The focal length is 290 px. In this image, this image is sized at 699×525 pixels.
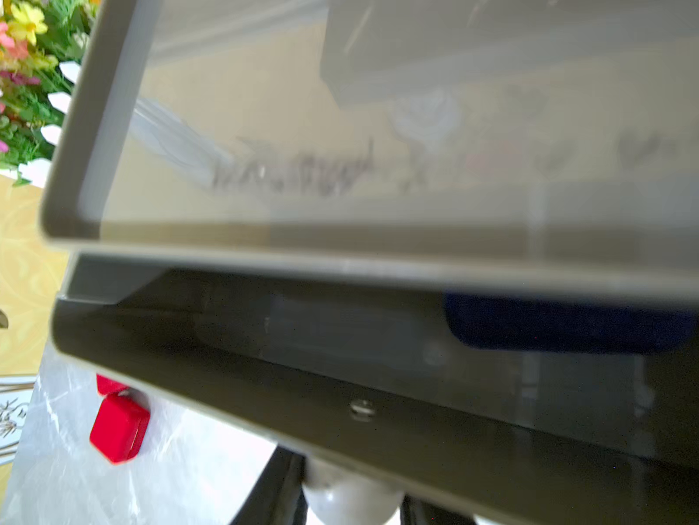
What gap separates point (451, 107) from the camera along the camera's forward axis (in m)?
0.057

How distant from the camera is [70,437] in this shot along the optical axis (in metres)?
0.387

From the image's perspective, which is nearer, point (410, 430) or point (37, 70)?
point (410, 430)

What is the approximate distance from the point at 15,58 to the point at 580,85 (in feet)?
1.551

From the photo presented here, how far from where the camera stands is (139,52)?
10.1 cm

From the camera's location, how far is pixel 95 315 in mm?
103

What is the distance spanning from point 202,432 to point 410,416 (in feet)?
1.002

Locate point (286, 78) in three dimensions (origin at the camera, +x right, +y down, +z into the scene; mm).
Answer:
(-16, -43, 74)

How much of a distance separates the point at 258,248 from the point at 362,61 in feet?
0.150

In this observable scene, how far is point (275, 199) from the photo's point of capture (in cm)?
6.7

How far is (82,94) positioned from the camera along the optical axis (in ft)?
0.318

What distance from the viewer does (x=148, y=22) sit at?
102mm

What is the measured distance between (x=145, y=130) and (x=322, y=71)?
6.0cm

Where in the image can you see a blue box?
(565,322)

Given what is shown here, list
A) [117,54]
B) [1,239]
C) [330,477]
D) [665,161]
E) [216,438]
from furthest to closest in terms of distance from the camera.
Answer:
1. [1,239]
2. [216,438]
3. [117,54]
4. [330,477]
5. [665,161]

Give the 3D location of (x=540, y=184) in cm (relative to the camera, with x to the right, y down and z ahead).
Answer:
(3.2, -1.2, 4.9)

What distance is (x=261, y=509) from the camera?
6.1cm

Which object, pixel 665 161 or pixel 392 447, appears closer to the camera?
pixel 665 161
